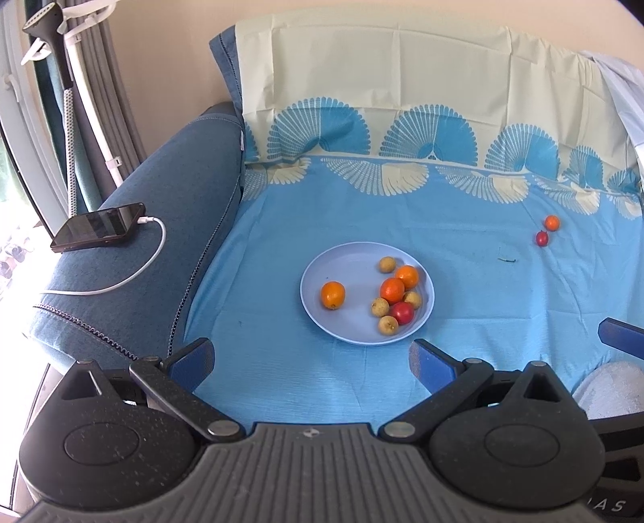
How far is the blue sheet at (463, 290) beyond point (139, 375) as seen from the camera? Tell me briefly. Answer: Roughly 36.1 centimetres.
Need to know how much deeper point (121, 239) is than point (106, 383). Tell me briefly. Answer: Just about 24.5 centimetres.
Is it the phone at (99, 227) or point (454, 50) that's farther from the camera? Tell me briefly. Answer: Point (454, 50) lies farther out.
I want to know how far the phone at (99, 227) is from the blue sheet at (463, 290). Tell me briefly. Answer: Estimated: 55.2 centimetres.
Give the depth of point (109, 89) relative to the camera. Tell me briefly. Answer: 67.6 centimetres.
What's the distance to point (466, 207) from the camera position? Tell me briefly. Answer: Its depth is about 58.8 centimetres.
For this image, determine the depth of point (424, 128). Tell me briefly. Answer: Approximately 66.1 centimetres.
